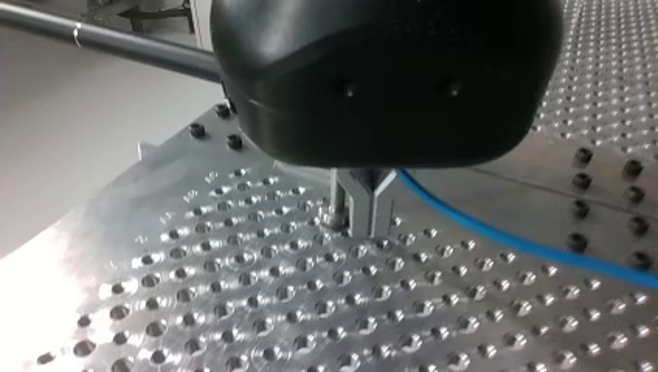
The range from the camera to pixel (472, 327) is twenty-one centimetres.
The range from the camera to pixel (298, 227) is twenty-six centimetres.
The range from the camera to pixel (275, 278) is twenty-three centimetres.
